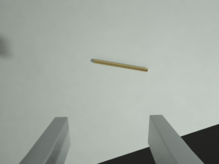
Q: What's the distance to point (117, 106) from the camera position (centimetres)? Just the number.
A: 22.5
Q: What's the distance to point (136, 63) from the camera position (centimetres)? Just the number.
A: 20.5
Q: What's the distance to point (173, 2) from the camera position (centimetres)? Just the number.
A: 18.2
Q: What's the distance to point (46, 13) from the camera position (centimetres)? Just the number.
A: 18.8
Q: What's the distance to point (212, 1) from the camera position (centimetres)? Just the number.
A: 18.1
Q: What's the distance to point (177, 67) from the camera position (centimetres)? Just the number.
A: 20.6
Q: Point (88, 33) is how far from the camera (centimetres)? Just the number.
A: 19.4
Q: Quick check: how far is point (88, 33) from point (136, 63) (centimetres)? Just the number.
A: 7.3
